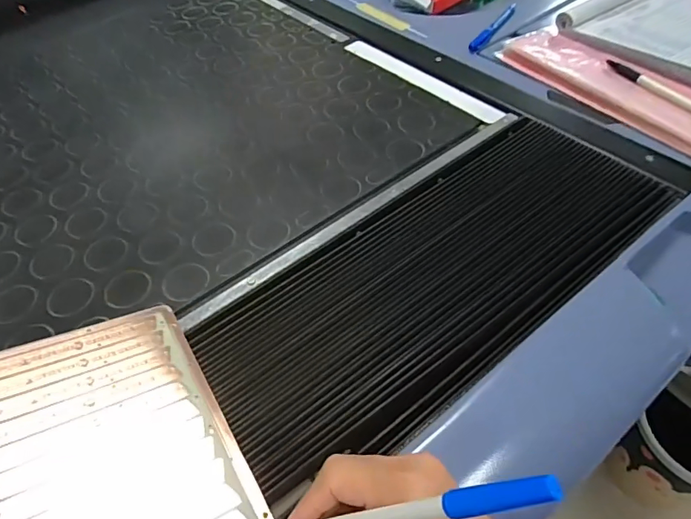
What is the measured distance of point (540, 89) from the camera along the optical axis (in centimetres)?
55.8

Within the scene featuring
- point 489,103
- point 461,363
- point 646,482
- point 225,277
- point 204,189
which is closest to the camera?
point 461,363

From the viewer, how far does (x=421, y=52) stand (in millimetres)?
626

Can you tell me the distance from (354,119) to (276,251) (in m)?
0.212

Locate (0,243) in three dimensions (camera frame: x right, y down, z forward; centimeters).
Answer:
(-35.3, -1.6, 44.7)

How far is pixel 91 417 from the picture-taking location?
0.295 meters

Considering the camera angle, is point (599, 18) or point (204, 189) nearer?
point (204, 189)

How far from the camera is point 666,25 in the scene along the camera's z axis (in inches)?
23.94

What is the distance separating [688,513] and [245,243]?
1.145m

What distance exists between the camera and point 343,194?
0.463 m

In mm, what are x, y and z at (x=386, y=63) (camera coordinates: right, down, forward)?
(52, -257, 614)

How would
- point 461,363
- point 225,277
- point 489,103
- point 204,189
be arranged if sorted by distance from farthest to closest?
point 489,103, point 204,189, point 225,277, point 461,363

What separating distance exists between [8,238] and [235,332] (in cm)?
28.0

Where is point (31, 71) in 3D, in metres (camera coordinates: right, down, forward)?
(-0.476, -0.284, 0.676)

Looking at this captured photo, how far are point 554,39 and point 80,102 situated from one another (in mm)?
630

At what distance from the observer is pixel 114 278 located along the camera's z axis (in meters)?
0.408

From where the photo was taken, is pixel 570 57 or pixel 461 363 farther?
pixel 570 57

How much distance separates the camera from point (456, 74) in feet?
1.946

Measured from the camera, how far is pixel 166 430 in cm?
30.1

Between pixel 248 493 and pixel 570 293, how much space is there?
286 millimetres

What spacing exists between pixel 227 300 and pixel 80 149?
31.8cm

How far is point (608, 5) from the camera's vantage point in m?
0.622

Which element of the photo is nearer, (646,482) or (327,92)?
(327,92)
